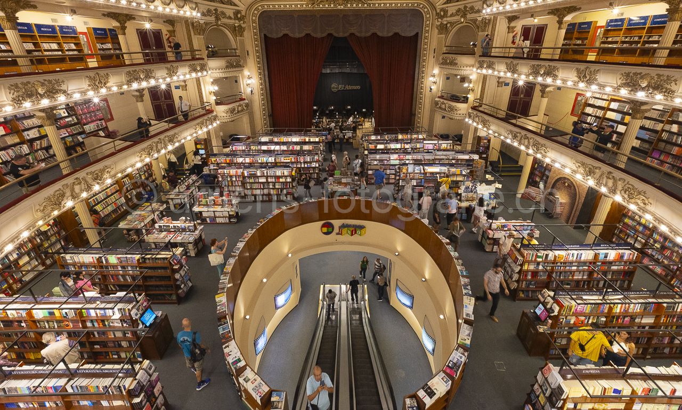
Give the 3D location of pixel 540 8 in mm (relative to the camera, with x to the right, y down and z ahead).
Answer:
(6575, -6461, 10227)

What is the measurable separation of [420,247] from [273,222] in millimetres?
4258

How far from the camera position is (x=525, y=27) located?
1377 centimetres

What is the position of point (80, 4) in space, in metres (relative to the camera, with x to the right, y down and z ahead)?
(-7.09, -5.45, 8.44)

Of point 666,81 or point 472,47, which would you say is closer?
point 666,81

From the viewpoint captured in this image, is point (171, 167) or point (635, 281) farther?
point (171, 167)

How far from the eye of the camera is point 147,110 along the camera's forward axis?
49.6 feet

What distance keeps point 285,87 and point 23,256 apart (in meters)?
14.1

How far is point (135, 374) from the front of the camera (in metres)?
4.46

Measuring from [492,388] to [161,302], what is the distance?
23.7ft

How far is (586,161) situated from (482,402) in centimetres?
658

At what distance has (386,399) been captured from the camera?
6602 millimetres

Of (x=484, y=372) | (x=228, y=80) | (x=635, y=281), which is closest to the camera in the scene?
(x=484, y=372)

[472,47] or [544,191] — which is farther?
[472,47]

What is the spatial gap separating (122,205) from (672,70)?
15.6m

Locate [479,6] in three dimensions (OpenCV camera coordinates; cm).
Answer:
(599, -857, 1338)

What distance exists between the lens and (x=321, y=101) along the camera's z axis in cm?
2323

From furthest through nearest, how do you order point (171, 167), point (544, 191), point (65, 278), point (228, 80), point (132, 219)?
point (228, 80) > point (171, 167) > point (544, 191) > point (132, 219) > point (65, 278)

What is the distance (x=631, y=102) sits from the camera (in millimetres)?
7867

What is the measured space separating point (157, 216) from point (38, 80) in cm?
440

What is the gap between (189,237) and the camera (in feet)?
28.5

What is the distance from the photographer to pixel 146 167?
42.8 ft

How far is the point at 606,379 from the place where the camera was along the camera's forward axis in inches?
169
